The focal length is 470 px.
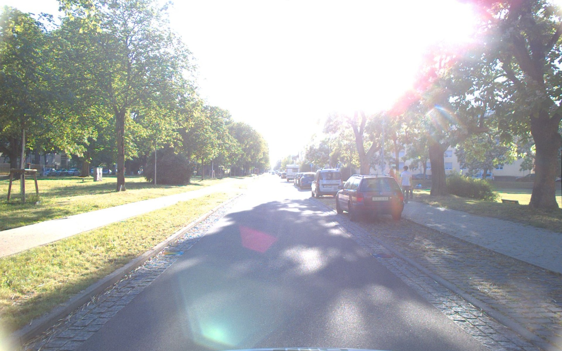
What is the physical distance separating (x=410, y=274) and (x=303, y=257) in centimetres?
206

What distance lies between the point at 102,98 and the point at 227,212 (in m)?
9.45

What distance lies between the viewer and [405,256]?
30.4ft

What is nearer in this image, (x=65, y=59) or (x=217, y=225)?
(x=217, y=225)

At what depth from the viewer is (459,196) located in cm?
2465

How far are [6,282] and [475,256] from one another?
788cm

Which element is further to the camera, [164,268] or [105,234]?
[105,234]

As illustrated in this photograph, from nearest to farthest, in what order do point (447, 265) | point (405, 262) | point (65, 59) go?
point (447, 265) < point (405, 262) < point (65, 59)

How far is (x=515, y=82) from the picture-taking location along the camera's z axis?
47.5 feet

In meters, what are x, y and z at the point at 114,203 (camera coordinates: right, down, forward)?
(-7.03, 1.19, 19.47)

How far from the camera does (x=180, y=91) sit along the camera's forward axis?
23.7 metres

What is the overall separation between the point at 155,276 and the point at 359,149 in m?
39.9

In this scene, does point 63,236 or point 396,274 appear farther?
point 63,236

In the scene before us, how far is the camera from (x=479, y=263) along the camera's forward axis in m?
8.41

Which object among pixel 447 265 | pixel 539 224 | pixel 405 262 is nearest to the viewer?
pixel 447 265

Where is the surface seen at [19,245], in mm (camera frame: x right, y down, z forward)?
(-4916, 1289, 8731)

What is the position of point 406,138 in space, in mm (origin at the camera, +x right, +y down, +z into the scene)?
(8789, -2345, 34364)

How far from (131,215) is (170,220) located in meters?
1.66

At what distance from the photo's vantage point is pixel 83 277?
6.73 m

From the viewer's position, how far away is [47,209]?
14818 millimetres

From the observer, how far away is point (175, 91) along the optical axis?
930 inches

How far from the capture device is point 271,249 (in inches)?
381

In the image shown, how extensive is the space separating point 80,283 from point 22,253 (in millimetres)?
2165
